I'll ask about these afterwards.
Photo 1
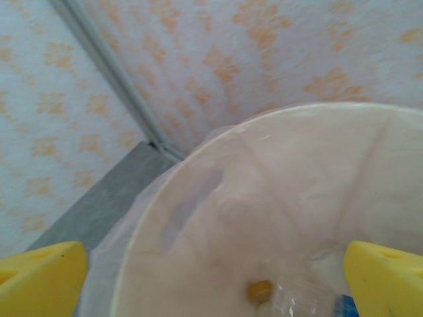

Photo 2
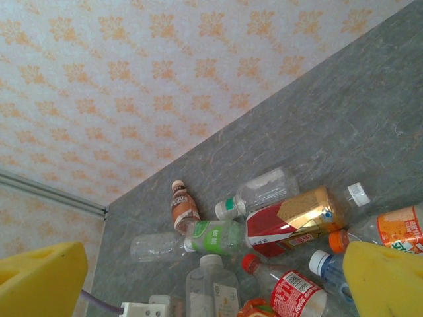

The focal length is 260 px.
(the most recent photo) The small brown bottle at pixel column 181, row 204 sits fifty-eight centimetres from the camera.
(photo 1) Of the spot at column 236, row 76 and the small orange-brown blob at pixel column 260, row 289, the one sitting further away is the small orange-brown blob at pixel column 260, row 289.
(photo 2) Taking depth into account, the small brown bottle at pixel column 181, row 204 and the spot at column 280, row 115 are thirty centimetres apart.
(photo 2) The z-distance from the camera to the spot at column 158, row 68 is fifty-six centimetres.
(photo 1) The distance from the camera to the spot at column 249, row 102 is thirty-three centimetres.
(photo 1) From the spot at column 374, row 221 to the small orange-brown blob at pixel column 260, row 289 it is twenty centimetres.
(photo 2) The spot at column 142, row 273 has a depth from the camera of sixty-five centimetres.
